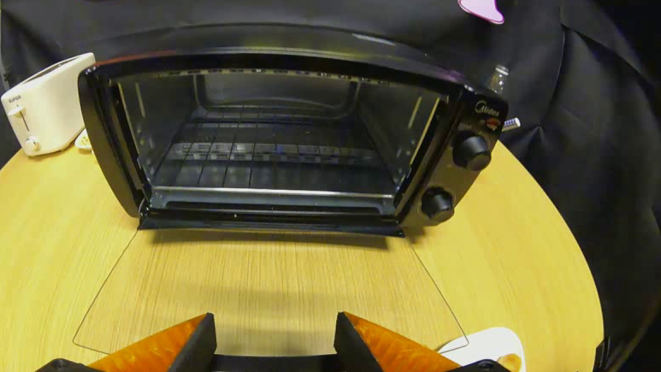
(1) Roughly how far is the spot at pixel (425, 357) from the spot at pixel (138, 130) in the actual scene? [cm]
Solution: ~26.1cm
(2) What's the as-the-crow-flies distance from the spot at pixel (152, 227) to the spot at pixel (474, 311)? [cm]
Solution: Around 32.0cm.
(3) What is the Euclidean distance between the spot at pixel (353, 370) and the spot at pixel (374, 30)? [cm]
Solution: My estimate is 69.2cm.
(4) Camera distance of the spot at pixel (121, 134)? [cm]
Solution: Roughly 16.2cm from the viewpoint.
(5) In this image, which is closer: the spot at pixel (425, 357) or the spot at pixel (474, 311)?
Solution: Going with the spot at pixel (425, 357).
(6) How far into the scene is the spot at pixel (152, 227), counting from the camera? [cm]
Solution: 20.4cm.
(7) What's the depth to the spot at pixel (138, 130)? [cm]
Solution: 18.2cm from the camera.
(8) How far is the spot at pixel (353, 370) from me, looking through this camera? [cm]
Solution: About 10.2cm.
